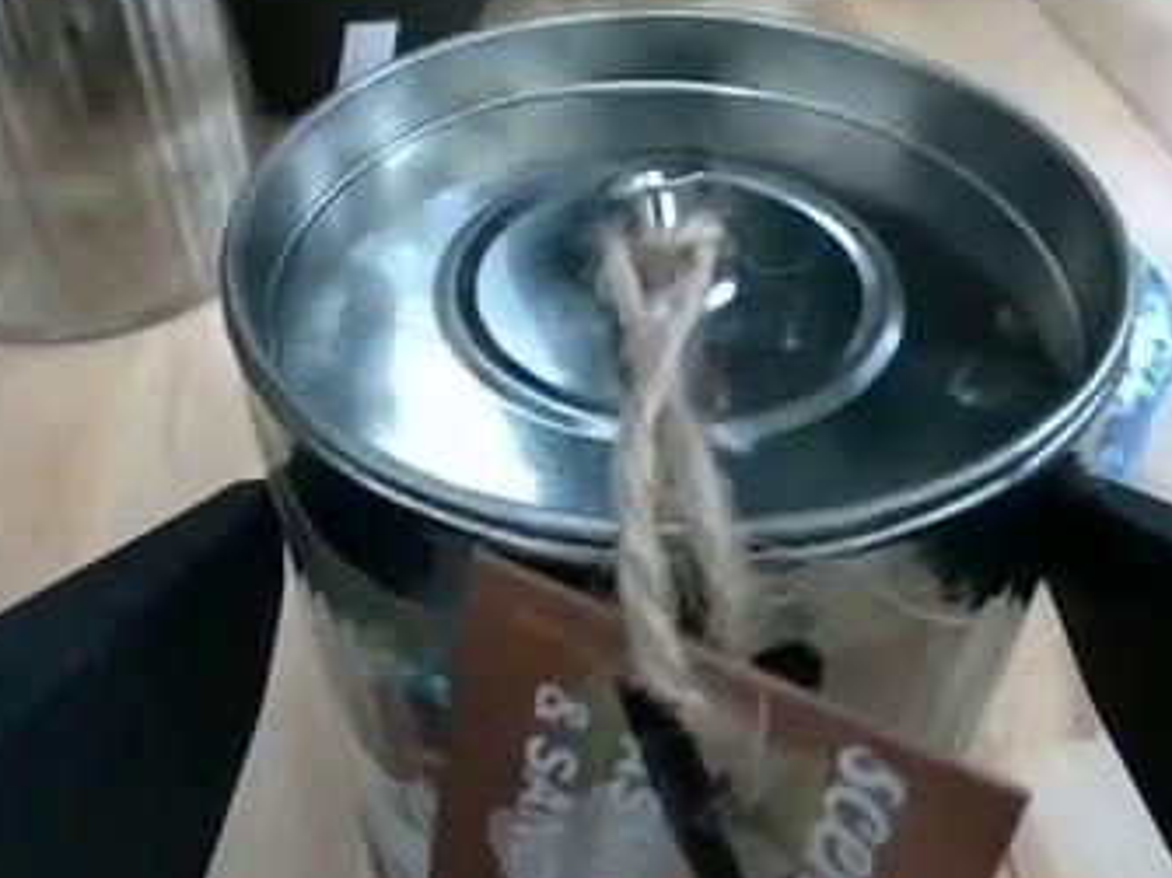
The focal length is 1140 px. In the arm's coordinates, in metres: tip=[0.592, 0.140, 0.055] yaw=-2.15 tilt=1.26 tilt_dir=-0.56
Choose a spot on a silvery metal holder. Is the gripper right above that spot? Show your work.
Silvery metal holder: pixel (820, 397)
Going straight down, the gripper lands at: (696, 542)
Offset right in the picture ~ 0.010 m
Offset up in the picture ~ -0.003 m
Picture right, in the arm's axes = (cos(yaw), sin(yaw)) = (cos(-2.15), sin(-2.15)) = (-0.547, -0.837)
Picture up, in the arm's axes = (-sin(yaw), cos(yaw)) = (0.837, -0.547)
Move = offset right * picture right + offset up * picture up = 0.010 * (-0.547, -0.837) + (-0.003) * (0.837, -0.547) = (-0.008, -0.007) m
Goal = tip + move = (0.592, 0.140) + (-0.008, -0.007) = (0.584, 0.133) m
Length of the move = sqrt((-0.008)**2 + (-0.007)**2) = 0.011 m
Lined up (within 0.02 m)? 0.011 < 0.02, so yes
